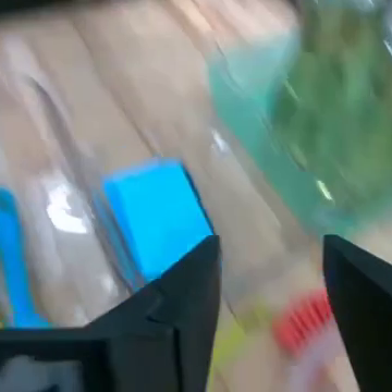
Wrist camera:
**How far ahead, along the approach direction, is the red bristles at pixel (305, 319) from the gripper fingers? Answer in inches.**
6.4 in ahead.

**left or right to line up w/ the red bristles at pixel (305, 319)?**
Should be right.

